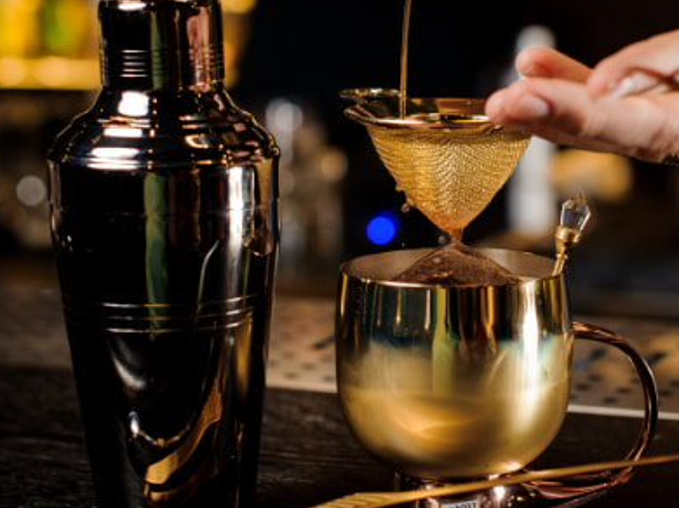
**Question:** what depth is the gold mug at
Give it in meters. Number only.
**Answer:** 0.840

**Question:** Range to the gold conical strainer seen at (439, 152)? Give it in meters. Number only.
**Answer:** 0.885

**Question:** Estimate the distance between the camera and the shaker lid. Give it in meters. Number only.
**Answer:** 0.844

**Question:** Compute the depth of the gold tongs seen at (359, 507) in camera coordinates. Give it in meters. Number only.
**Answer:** 0.858

